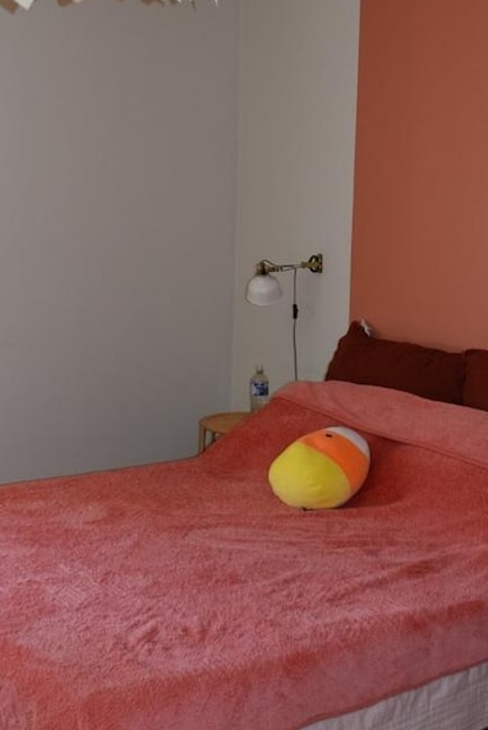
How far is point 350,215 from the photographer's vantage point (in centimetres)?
442

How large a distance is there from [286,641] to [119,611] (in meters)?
0.40

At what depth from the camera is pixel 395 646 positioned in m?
2.54

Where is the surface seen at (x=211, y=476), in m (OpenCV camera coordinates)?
(-0.11, 0.36, 3.75)

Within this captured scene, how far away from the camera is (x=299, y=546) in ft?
10.1

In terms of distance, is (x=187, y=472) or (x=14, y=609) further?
(x=187, y=472)

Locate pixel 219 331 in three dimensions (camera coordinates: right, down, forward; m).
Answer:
(-0.11, -0.15, 5.09)

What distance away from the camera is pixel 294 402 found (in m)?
3.94

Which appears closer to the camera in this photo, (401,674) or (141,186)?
(401,674)

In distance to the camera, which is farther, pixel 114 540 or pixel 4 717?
pixel 114 540

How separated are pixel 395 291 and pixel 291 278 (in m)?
0.59

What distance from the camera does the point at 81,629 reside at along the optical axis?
251 centimetres

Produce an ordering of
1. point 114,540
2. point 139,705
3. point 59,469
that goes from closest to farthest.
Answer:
point 139,705 → point 114,540 → point 59,469

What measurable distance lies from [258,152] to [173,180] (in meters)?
0.38

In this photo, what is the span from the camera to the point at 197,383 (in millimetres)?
5058

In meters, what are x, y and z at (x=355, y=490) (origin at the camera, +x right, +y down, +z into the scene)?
(0.33, 0.37, 3.45)

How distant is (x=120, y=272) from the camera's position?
472 centimetres

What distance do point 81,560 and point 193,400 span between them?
2.17 metres

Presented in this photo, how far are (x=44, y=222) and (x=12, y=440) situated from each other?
865mm

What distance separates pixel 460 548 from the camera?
3.07 m

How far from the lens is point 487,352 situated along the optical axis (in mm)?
3771

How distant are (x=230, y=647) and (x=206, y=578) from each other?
0.41 metres

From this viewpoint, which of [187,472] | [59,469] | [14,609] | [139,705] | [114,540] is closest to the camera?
[139,705]
